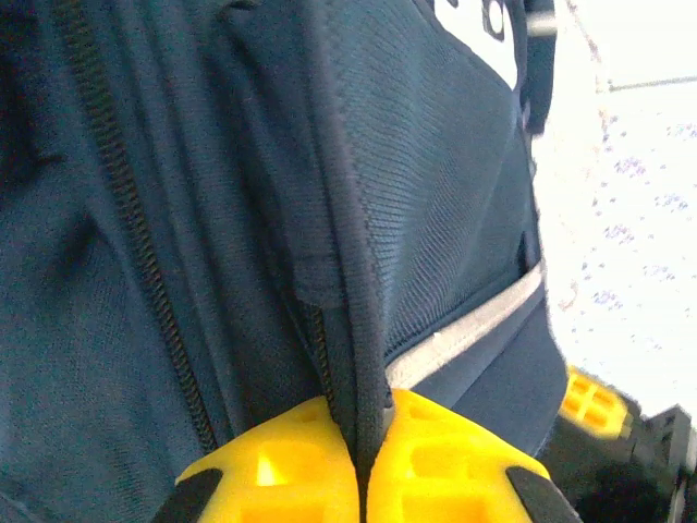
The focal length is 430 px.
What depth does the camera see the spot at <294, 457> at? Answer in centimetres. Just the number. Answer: 7.0
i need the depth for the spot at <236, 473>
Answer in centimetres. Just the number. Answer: 6.1
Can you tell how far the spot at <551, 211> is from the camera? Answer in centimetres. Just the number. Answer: 54.9
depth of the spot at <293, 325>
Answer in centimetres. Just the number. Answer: 9.2
